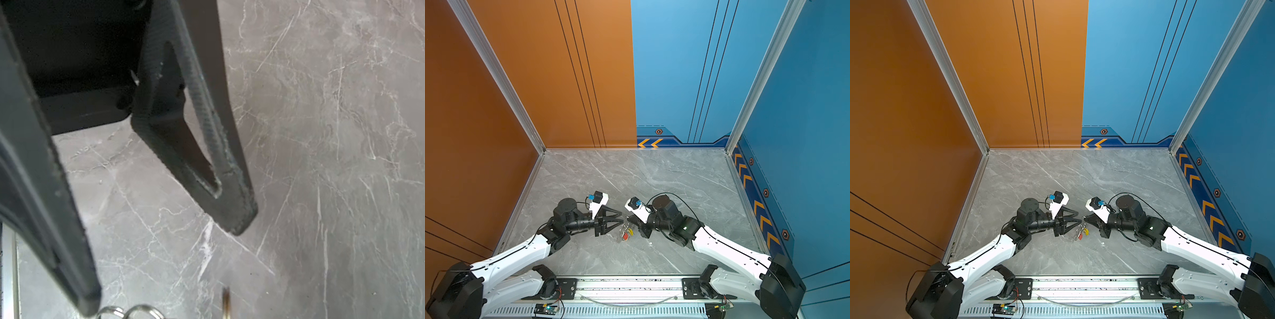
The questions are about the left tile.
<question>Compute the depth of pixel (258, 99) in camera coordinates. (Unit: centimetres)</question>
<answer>38.9 centimetres.</answer>
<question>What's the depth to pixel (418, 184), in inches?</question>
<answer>12.1 inches.</answer>
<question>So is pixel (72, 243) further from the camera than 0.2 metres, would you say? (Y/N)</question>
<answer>N.</answer>
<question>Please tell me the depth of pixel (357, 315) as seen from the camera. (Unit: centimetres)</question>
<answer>25.6 centimetres.</answer>
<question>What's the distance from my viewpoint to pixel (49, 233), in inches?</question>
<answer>2.9 inches.</answer>
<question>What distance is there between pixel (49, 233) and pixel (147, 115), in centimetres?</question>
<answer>7.4 centimetres.</answer>
